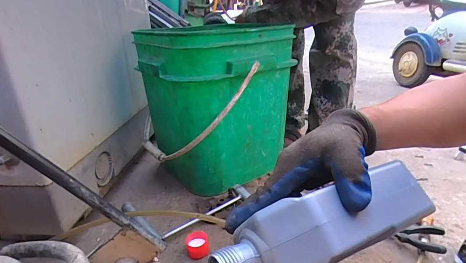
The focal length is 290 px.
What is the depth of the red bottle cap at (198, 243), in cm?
48.5
